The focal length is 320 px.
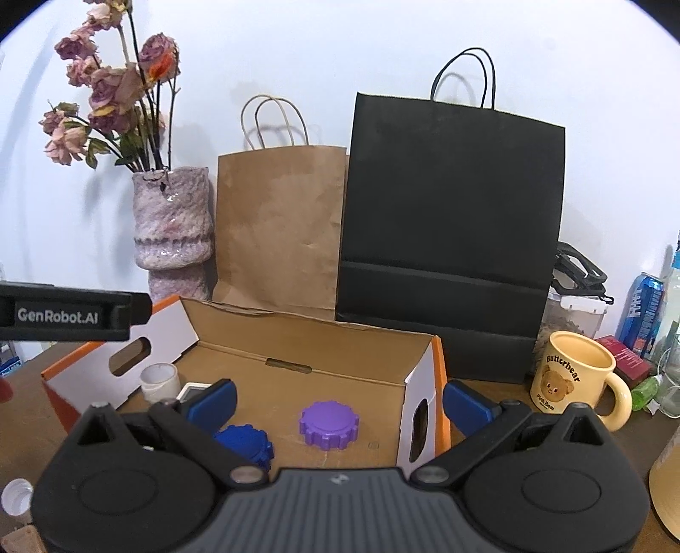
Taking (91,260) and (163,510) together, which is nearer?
(163,510)

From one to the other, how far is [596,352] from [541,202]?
0.199 meters

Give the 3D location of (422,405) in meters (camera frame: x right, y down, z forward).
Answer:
(0.070, 0.084, 0.256)

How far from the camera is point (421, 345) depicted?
0.326 metres

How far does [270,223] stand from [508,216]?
0.978 ft

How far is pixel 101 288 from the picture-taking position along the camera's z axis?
0.616 metres

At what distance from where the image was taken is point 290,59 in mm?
374

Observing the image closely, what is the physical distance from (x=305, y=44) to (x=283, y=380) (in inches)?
19.18

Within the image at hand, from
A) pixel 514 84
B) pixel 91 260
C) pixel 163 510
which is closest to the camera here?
pixel 163 510

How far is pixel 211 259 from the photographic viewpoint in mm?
489

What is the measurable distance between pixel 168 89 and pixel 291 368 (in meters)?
0.544

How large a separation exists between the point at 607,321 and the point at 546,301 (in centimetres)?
25.0

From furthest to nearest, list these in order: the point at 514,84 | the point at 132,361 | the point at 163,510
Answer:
the point at 514,84
the point at 132,361
the point at 163,510

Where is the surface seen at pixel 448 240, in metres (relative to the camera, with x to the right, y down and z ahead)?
(0.117, -0.073, 0.328)

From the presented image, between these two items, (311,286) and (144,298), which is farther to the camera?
(311,286)

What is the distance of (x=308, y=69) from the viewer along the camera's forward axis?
1.237 ft

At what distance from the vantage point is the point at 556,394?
0.926 ft

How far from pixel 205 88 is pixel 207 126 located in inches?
2.93

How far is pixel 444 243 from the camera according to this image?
0.331m

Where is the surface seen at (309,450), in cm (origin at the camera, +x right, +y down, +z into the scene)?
(-2.8, 12.4, 25.4)

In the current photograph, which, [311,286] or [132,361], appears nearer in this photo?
[132,361]

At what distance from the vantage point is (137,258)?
15.93 inches

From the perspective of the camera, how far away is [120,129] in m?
0.289
